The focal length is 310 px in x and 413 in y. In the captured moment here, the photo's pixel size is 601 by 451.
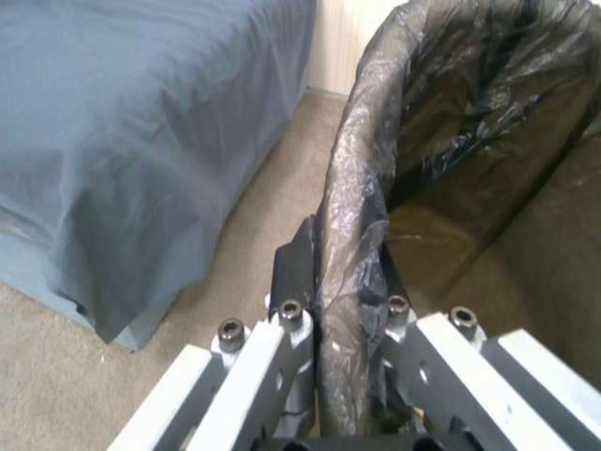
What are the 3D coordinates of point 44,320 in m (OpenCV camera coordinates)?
(-0.419, 0.115, 0.493)

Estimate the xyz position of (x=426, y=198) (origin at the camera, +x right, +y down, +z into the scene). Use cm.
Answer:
(9.2, -1.5, 21.9)

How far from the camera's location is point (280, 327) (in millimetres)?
90

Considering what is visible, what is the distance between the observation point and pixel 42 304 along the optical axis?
0.467 metres

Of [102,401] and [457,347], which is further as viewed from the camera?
[102,401]

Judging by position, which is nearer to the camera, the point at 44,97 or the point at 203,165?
the point at 44,97

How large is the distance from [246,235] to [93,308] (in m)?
0.341

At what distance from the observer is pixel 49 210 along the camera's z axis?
0.270m

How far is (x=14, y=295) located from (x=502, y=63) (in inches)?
27.95

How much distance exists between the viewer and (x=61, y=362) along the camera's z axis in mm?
456

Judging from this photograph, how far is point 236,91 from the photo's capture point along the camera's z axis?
0.472 meters

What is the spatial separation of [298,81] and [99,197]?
1.831 feet

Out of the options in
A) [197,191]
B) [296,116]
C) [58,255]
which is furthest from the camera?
[296,116]

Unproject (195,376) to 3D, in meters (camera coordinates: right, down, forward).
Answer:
(-0.028, 0.030, 0.082)

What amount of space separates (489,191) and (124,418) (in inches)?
19.18

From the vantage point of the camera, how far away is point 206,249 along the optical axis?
0.407 meters

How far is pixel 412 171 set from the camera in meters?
0.200

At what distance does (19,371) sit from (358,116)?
57.8cm

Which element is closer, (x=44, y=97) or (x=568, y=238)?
(x=568, y=238)

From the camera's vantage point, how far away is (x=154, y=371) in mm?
462

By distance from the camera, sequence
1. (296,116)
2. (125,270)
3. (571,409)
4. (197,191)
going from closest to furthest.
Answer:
(571,409), (125,270), (197,191), (296,116)

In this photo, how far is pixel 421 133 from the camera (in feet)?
0.593

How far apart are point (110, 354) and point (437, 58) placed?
0.532 meters
